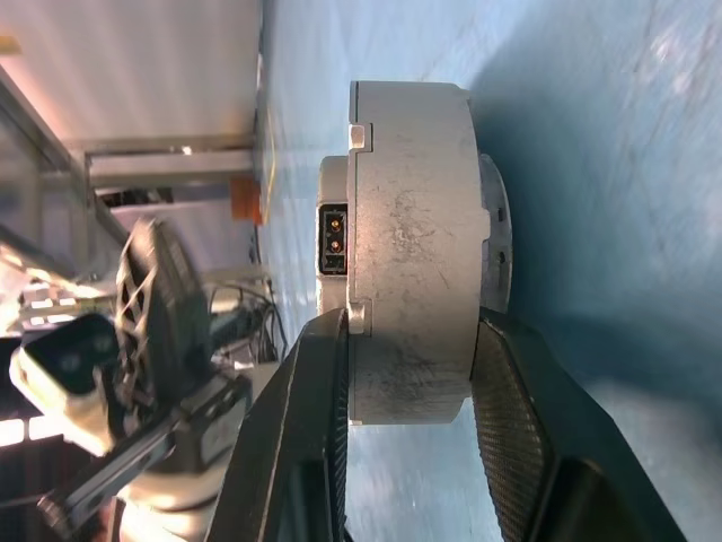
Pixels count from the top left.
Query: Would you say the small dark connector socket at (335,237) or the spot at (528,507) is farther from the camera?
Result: the small dark connector socket at (335,237)
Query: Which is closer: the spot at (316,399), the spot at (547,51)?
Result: the spot at (316,399)
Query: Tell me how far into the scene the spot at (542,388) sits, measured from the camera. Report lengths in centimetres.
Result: 6.7 cm
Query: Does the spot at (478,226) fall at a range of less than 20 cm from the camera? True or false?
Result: true
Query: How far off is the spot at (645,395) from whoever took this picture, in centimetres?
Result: 8.3 cm
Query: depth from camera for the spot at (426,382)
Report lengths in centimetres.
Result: 9.2 cm
